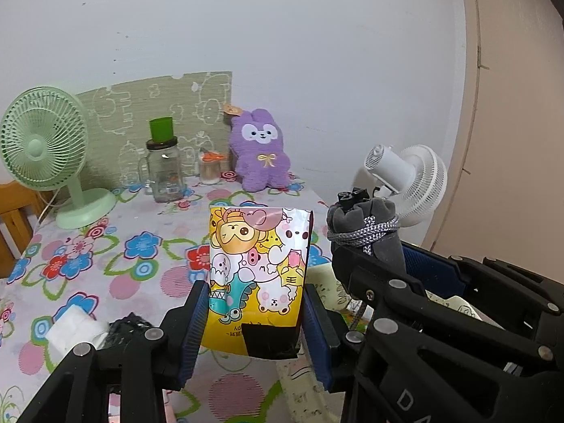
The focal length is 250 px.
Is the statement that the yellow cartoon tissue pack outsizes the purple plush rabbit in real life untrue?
yes

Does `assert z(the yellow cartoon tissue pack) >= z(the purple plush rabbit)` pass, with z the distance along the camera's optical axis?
no

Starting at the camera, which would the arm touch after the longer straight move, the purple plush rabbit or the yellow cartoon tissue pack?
the purple plush rabbit

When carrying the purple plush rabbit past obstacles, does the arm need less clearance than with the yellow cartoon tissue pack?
no

